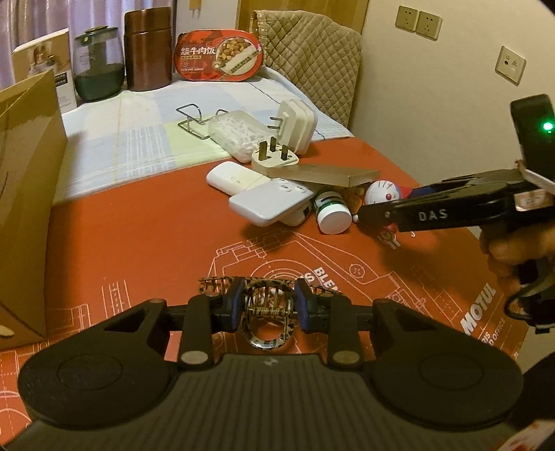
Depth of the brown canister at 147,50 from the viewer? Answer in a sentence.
The brown canister at 147,50 is at a depth of 42.1 cm.
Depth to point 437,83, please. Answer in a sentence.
The z-distance from the camera to point 437,83 is 61.2 cm.
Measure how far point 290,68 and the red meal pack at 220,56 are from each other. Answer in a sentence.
The red meal pack at 220,56 lies at a distance from point 290,68 of about 24.0 cm.
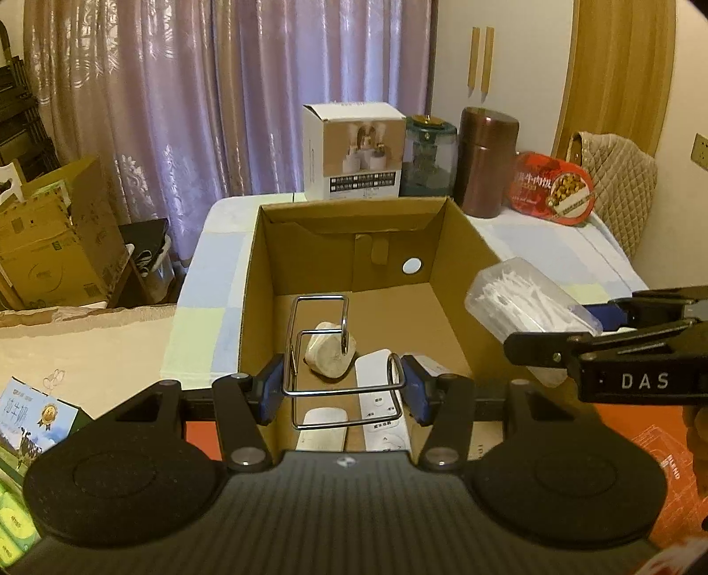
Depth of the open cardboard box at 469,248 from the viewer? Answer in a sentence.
The open cardboard box at 469,248 is at a depth of 32.1 cm.
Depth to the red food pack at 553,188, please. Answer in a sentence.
The z-distance from the camera to the red food pack at 553,188 is 56.1 cm.
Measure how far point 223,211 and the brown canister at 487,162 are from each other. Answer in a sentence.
The brown canister at 487,162 lies at a distance from point 223,211 of about 48.9 cm.
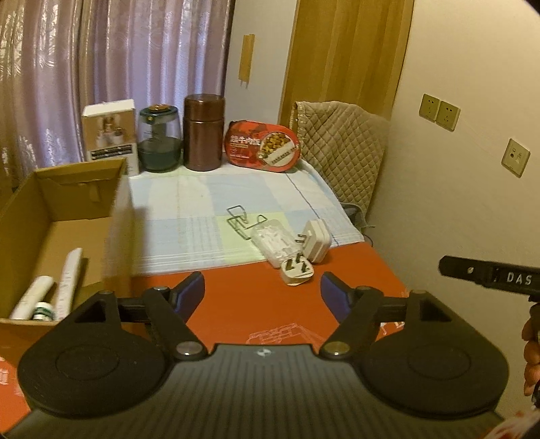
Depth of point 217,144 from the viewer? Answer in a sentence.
Point 217,144 is at a depth of 64.9 cm.
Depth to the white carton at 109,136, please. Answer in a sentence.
The z-distance from the camera to the white carton at 109,136 is 50.3 cm.
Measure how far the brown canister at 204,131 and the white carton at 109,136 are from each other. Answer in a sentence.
The white carton at 109,136 lies at a distance from the brown canister at 204,131 of about 24.4 cm.
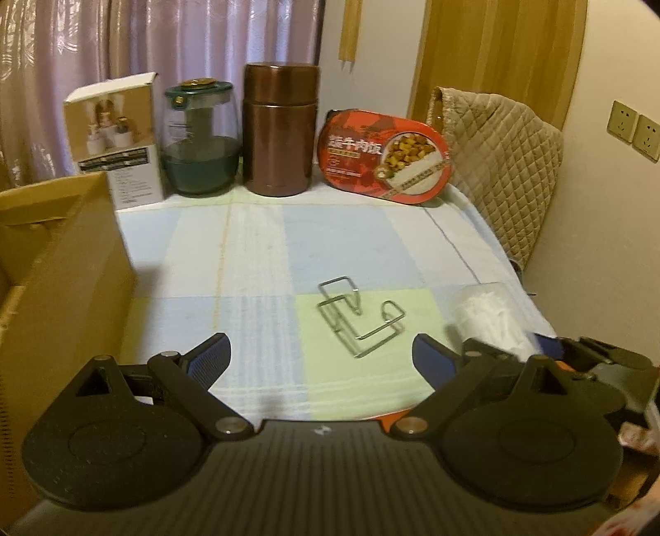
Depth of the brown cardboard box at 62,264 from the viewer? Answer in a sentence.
The brown cardboard box at 62,264 is at a depth of 14.4 cm.
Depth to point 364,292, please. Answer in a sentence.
The z-distance from the camera to point 364,292 is 31.8 cm.
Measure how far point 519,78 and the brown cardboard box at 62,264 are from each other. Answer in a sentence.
The brown cardboard box at 62,264 lies at a distance from point 519,78 of about 81.6 cm.
